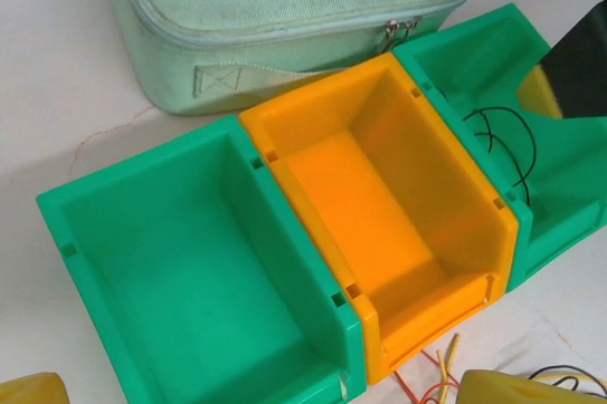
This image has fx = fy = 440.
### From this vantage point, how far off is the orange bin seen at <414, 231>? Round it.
34cm.

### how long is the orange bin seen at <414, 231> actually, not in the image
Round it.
18cm.

